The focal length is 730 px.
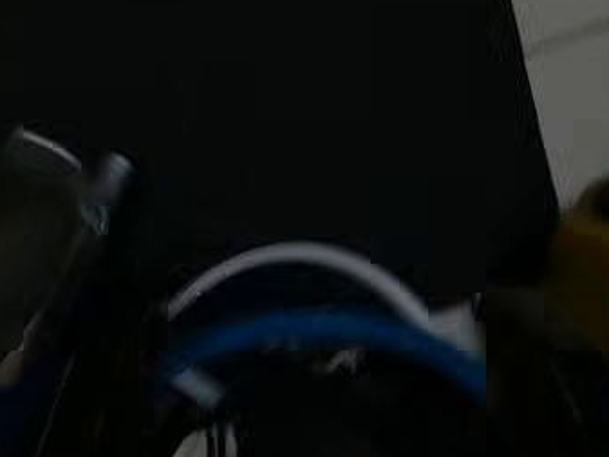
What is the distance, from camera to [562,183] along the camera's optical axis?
22.77 inches

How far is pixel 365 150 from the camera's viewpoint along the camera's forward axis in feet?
1.819

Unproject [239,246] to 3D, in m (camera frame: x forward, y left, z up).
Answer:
(0.537, 0.048, -0.013)

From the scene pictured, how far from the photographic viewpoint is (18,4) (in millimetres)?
512

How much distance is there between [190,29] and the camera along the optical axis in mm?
529

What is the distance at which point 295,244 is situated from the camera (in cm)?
54.9

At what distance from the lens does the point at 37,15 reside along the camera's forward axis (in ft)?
1.687

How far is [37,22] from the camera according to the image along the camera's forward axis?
1.689 ft

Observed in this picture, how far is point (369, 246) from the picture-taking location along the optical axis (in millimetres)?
559

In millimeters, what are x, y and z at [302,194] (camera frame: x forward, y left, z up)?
(549, 2, 26)

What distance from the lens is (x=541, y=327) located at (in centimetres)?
9.3
